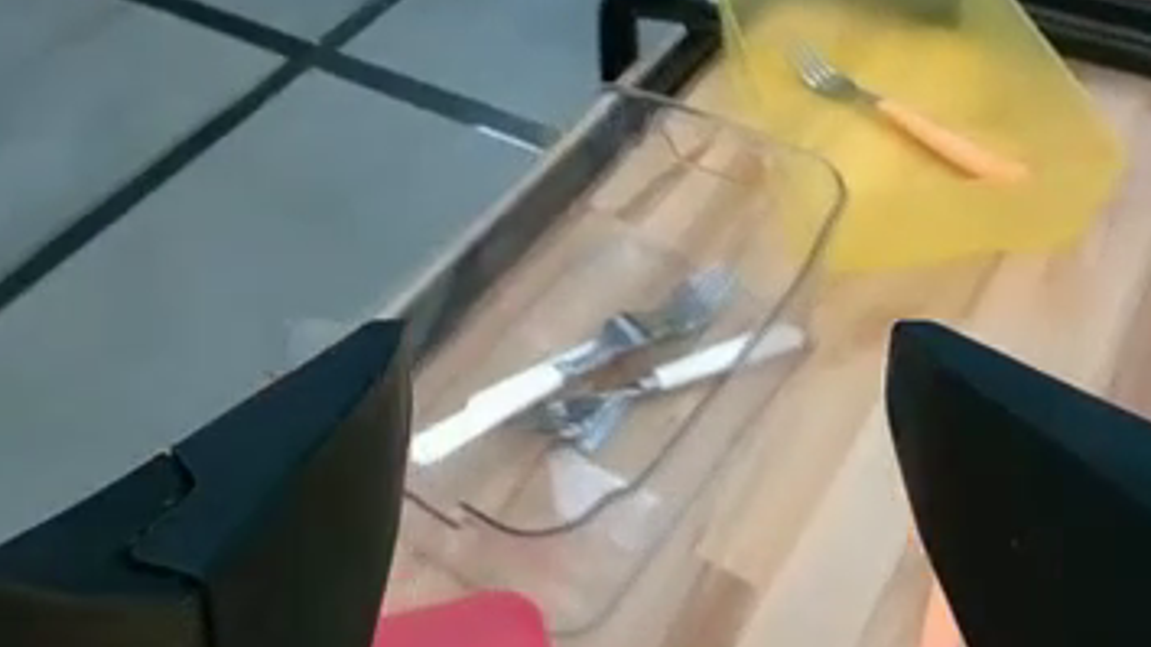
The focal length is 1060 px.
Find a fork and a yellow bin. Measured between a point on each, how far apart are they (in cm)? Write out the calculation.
Fork: pixel (957, 147), depth ~ 67.2 cm
Yellow bin: pixel (908, 14), depth ~ 78.9 cm
Difference across the image ~ 10.5 cm
Depth difference = 78.9 - 67.2 = 11.7 cm
Straight-line distance = sqrt(difference across the image**2 + depth difference**2) = sqrt(10.5**2 + 11.7**2) = 15.7 cm
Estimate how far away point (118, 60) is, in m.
2.431
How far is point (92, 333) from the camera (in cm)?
178.3
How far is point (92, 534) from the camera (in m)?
0.063
